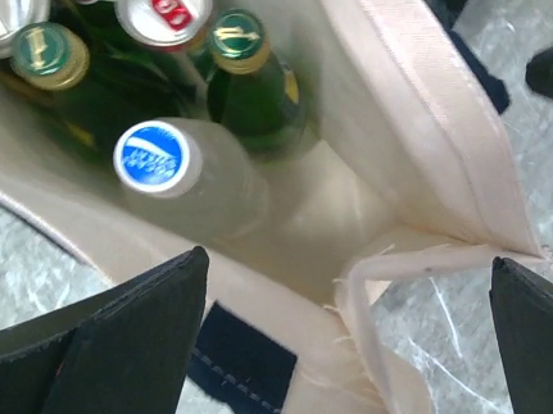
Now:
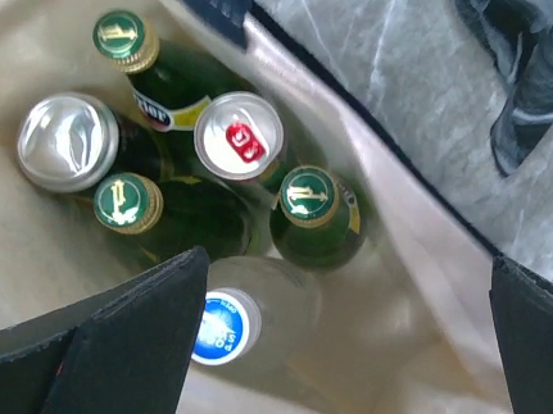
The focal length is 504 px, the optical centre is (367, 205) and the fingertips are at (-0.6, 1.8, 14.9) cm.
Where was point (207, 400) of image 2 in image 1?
[140, 238]
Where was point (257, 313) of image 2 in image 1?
[197, 152]
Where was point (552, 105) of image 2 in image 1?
out of view
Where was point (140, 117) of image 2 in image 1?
out of view
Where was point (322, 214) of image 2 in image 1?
[254, 54]
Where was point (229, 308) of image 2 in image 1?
[167, 135]
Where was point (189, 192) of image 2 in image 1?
[120, 68]
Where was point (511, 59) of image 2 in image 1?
out of view
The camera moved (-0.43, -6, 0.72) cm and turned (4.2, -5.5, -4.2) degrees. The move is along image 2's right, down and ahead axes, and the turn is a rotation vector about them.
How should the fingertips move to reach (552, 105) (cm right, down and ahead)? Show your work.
In image 1: out of view, so can't triangulate
Depth ~ 27.9 cm
Right of the camera = (x - centre x) * depth / focal length = (552 - 367) * 27.9 / 504 = 10.2 cm
Down from the camera = (y - centre y) * depth / focal length = (105 - 205) * 27.9 / 504 = -5.5 cm
From the fingertips = (right, down, depth) - fingertips = (10.2, -5.5, 27.9) - (-0.6, 1.8, 14.9) = (10.8, -7.3, 13.0) cm
Between the fingers? no
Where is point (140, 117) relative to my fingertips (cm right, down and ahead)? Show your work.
In image 1: out of view, so can't triangulate
Depth ~ 31.7 cm
Right of the camera = (x - centre x) * depth / focal length = (140 - 367) * 31.7 / 504 = -14.3 cm
Down from the camera = (y - centre y) * depth / focal length = (117 - 205) * 31.7 / 504 = -5.5 cm
From the fingertips = (right, down, depth) - fingertips = (-14.3, -5.5, 31.7) - (-0.6, 1.8, 14.9) = (-13.7, -7.3, 16.8) cm
Between the fingers? no
